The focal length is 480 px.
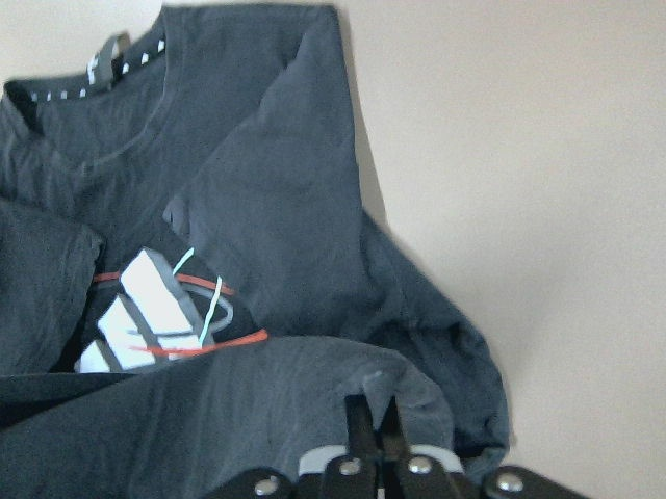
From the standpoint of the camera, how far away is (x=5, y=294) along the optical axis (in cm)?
41.6

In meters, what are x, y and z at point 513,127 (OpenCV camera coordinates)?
(0.126, -0.085, 0.338)

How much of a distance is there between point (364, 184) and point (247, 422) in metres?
0.206

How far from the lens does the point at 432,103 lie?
0.360m

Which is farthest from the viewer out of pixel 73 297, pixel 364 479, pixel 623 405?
pixel 73 297

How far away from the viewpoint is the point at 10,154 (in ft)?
1.538

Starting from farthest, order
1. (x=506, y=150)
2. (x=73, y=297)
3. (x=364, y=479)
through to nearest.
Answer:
(x=73, y=297)
(x=506, y=150)
(x=364, y=479)

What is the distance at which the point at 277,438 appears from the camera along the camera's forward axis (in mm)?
193

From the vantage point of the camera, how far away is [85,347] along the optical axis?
421 mm

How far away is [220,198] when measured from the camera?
1.250ft

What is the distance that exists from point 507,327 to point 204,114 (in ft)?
0.963

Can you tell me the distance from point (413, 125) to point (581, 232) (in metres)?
0.139

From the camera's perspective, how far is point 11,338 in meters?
0.408

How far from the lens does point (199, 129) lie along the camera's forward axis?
40.8cm

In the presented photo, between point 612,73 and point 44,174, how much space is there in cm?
48.3

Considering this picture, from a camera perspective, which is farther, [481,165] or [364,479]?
[481,165]

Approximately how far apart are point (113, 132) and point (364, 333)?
0.297m

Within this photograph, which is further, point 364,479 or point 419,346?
point 419,346

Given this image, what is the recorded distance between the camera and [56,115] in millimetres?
470

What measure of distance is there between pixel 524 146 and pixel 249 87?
222 millimetres

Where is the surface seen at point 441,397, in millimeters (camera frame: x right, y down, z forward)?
(39, 54, 174)

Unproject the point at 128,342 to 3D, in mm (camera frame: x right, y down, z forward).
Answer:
(-171, 79, 400)
